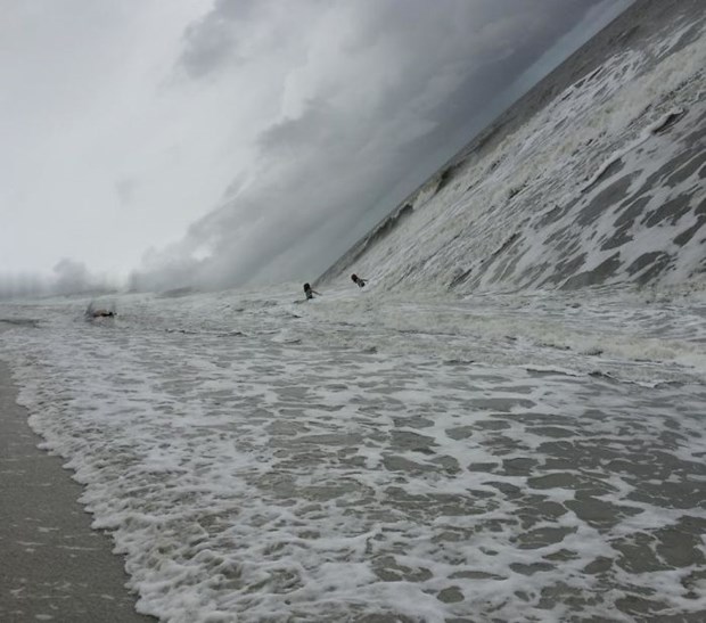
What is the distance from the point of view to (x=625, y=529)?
160 inches

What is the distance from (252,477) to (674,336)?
386 inches

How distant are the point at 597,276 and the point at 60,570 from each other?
18659 millimetres

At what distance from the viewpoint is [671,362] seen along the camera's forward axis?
32.8 feet

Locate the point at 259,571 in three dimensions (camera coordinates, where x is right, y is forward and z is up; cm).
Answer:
(-59, 353, -162)

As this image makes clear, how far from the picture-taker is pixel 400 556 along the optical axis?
146 inches

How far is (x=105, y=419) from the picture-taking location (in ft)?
23.7

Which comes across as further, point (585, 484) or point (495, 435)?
point (495, 435)

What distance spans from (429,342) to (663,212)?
34.3 ft

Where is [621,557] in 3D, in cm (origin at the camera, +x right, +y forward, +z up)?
(173, 365, -159)

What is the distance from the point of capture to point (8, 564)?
3.49m

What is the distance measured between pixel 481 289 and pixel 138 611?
21.4 metres

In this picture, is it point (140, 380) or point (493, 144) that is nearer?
point (140, 380)

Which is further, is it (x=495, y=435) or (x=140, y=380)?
(x=140, y=380)

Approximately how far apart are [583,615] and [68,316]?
35837mm

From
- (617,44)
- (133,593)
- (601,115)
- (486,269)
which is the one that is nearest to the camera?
(133,593)

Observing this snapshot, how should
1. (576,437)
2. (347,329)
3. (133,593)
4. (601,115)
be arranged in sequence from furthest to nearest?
(601,115) → (347,329) → (576,437) → (133,593)

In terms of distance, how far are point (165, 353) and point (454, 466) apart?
10012mm

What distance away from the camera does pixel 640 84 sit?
2905cm

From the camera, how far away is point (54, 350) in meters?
14.8

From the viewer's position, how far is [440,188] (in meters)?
45.8

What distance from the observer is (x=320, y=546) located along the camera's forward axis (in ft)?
12.7

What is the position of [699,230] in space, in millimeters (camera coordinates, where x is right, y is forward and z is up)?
(10342, 16875, 2411)
